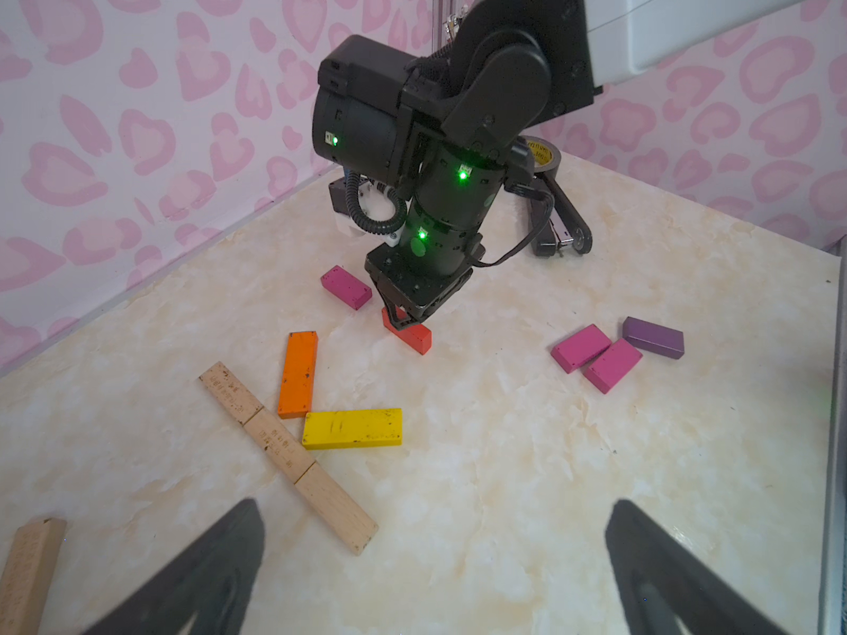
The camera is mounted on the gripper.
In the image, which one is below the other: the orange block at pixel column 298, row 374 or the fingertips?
The fingertips.
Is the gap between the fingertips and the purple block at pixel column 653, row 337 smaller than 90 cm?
Yes.
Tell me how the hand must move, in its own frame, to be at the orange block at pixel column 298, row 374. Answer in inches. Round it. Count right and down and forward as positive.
(-5, 5, 9)
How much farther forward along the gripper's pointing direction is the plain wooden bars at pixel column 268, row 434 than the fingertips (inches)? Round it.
7
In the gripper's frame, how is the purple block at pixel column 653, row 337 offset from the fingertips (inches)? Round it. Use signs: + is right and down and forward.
(10, 4, 11)
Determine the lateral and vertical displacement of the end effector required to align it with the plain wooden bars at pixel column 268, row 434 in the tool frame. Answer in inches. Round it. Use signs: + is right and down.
(-6, 6)
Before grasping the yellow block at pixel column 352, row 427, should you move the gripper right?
No.
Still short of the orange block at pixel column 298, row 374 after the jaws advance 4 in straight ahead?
Yes.
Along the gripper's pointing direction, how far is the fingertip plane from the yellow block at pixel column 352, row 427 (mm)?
189
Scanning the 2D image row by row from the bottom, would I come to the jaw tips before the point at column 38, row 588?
No.
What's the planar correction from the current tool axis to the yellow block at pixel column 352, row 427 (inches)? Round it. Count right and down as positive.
(-3, 6)
